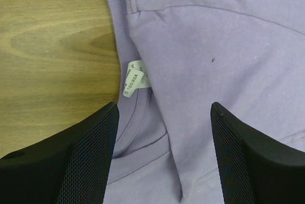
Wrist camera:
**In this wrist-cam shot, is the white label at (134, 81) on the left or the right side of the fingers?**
left

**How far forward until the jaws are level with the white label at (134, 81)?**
52 millimetres more.

